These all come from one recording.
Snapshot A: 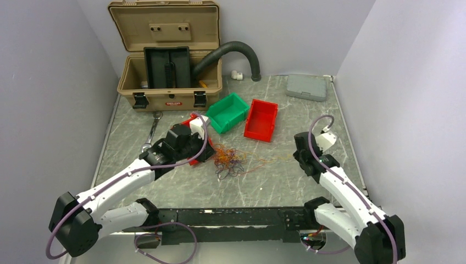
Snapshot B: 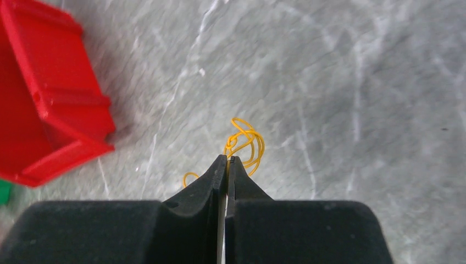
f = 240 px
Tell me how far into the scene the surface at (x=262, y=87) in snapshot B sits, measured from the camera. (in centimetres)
approx. 22.2 centimeters
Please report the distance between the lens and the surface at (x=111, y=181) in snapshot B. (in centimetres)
approx. 27.6 centimeters
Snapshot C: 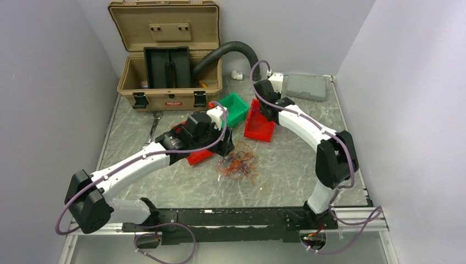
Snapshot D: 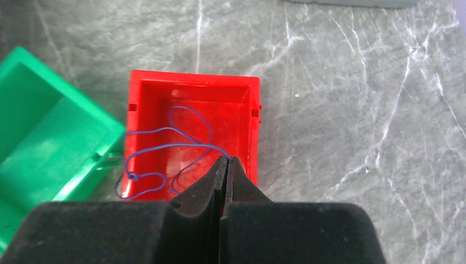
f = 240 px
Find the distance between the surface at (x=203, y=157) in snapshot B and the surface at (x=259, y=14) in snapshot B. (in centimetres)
approx. 14.6 centimeters
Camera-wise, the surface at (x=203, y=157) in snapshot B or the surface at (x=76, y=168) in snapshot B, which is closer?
the surface at (x=203, y=157) in snapshot B
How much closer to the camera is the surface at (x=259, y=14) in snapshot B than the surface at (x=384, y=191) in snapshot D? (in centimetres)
9.3 centimeters
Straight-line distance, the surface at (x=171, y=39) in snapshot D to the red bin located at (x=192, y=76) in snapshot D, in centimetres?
approx. 11.2 centimeters
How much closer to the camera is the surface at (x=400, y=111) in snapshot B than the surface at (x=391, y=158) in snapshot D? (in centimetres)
12.2 centimeters
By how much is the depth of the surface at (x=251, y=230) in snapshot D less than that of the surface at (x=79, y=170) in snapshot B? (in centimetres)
25.6 centimeters
